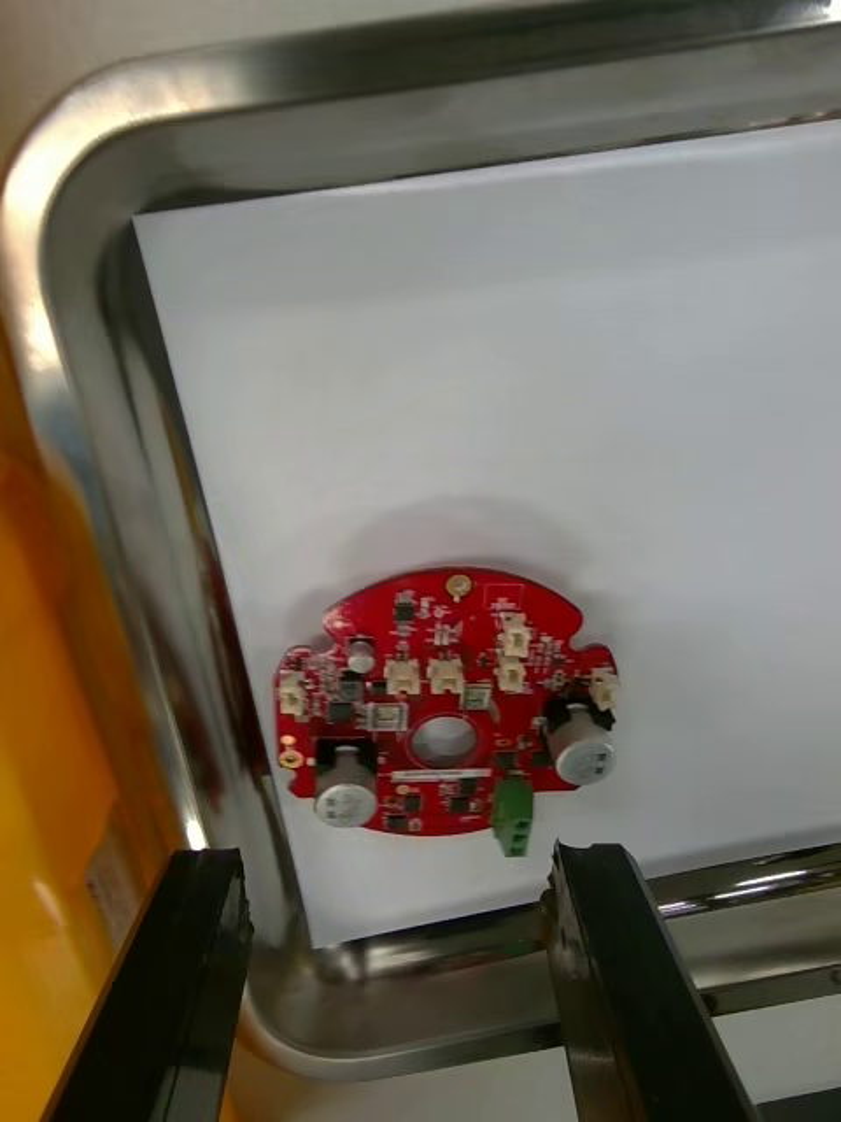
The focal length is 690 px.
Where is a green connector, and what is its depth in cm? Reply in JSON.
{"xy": [515, 800], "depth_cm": 19.1}
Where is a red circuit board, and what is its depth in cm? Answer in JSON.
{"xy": [407, 633], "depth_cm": 17.2}
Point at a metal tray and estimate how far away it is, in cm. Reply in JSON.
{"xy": [77, 305], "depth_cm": 13.7}
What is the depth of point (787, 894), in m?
0.214
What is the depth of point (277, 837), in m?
0.200
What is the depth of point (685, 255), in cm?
16.4
